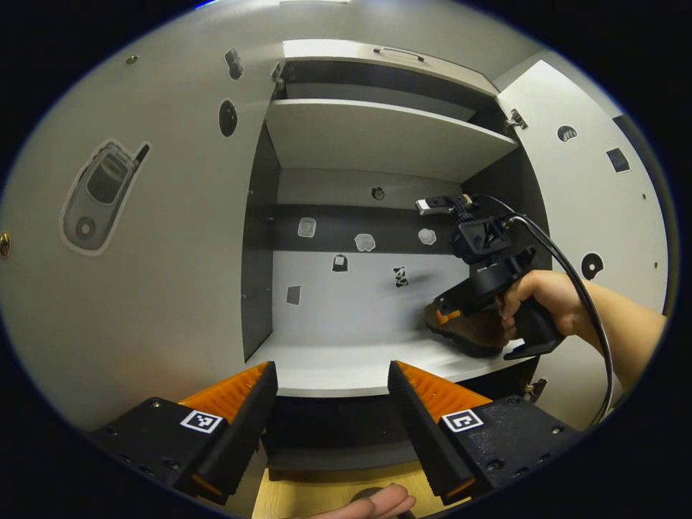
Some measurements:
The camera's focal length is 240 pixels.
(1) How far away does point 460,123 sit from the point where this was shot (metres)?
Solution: ~0.302 metres
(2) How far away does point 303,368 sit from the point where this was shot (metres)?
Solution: ~0.280 metres
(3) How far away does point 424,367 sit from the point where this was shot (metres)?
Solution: ~0.278 metres
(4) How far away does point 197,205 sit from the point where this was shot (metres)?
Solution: ~0.126 metres
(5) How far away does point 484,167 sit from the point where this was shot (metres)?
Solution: ~0.434 metres
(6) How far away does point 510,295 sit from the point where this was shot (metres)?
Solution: ~0.212 metres
